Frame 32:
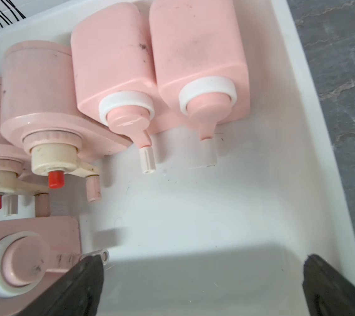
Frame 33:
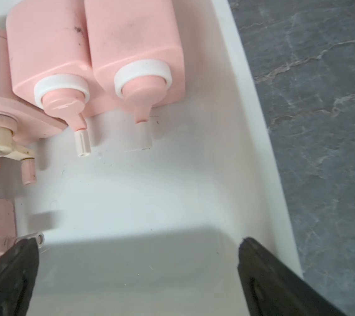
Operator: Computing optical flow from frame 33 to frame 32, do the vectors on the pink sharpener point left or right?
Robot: Right
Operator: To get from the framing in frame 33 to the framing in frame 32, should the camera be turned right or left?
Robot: Left
